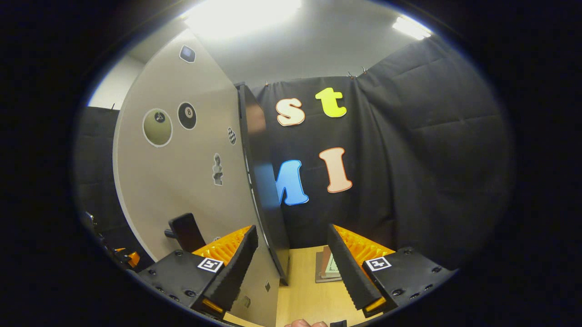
measured depth of the point at (360, 227): 75.9 cm
farthest of the point at (228, 155) and the point at (211, 197): the point at (228, 155)
lens-to-point at (355, 134) distance: 81.2 cm
